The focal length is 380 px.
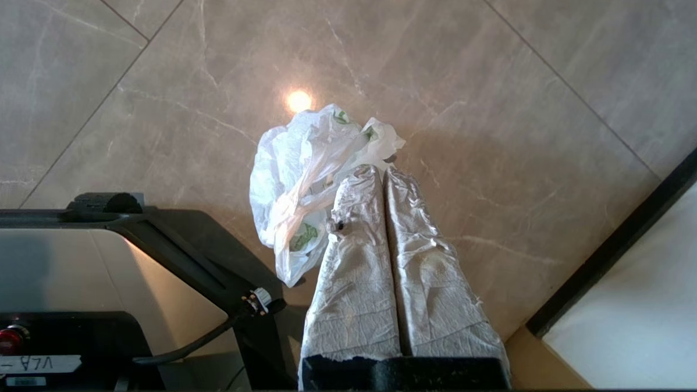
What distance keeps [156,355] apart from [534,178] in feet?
2.106

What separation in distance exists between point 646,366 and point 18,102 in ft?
3.387

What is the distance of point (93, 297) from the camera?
1.295ft

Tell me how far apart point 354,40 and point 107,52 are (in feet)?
1.301

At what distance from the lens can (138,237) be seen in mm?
392

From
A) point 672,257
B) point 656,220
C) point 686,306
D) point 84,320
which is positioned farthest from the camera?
point 656,220

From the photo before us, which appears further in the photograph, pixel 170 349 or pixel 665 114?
pixel 665 114

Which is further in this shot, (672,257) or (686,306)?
(672,257)

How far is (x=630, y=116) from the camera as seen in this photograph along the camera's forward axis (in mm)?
672

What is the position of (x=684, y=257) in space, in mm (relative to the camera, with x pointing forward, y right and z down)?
(579, 524, 96)

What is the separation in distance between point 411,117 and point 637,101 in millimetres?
416

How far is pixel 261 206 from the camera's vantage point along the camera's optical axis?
47.3 cm

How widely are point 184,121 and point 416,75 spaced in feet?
1.283

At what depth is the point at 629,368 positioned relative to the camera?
1.755 feet

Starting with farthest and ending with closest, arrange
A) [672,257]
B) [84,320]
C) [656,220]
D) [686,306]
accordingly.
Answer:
[656,220]
[672,257]
[686,306]
[84,320]

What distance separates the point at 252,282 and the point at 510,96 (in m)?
0.553

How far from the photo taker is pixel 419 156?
65.1 cm

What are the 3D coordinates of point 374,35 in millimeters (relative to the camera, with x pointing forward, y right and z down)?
(619, 43, -263)

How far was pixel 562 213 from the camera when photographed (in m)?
0.689

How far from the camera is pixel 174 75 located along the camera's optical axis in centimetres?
60.9

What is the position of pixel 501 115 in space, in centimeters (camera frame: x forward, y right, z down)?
(65.0, 26.4, -13.9)

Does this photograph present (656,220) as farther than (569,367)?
Yes

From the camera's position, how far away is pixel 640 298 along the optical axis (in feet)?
1.933
